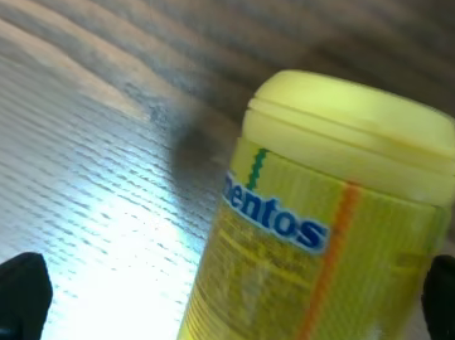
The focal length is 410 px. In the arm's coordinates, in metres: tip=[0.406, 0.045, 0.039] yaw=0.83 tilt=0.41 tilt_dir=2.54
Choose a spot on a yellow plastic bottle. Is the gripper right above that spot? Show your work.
Yellow plastic bottle: at (345, 180)
Going straight down, the gripper lands at: (229, 277)
Error right in the image ≈ 0.025 m
Error up in the image ≈ 0.024 m
Image right, in the arm's axes = (cos(yaw), sin(yaw)) = (cos(0.83), sin(0.83)) = (0.675, 0.738)
Image up, in the arm's axes = (-sin(yaw), cos(yaw)) = (-0.738, 0.675)
Move = error right × image right + error up × image up = 0.025 × (0.675, 0.738) + 0.024 × (-0.738, 0.675) = (-0.001, 0.035) m
Target = tip + move = (0.406, 0.045) + (-0.001, 0.035) = (0.405, 0.080) m
Length of the move = √((-0.001)² + 0.035²) = 0.035 m
Lined up (within 0.02 m)? 0.035 ≥ 0.02, so no
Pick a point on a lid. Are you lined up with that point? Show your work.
Lid: at (337, 125)
Going straight down, the gripper lands at: (229, 277)
Error right in the image ≈ 0.024 m
Error up in the image ≈ 0.036 m
Image right, in the arm's axes = (cos(yaw), sin(yaw)) = (cos(0.83), sin(0.83)) = (0.675, 0.738)
Image up, in the arm's axes = (-sin(yaw), cos(yaw)) = (-0.738, 0.675)
Move = error right × image right + error up × image up = 0.024 × (0.675, 0.738) + 0.036 × (-0.738, 0.675) = (-0.010, 0.042) m
Target = tip + move = (0.406, 0.045) + (-0.010, 0.042) = (0.396, 0.087) m
Length of the move = √((-0.010)² + 0.042²) = 0.043 m
Lined up (within 0.02 m)? 0.043 ≥ 0.02, so no
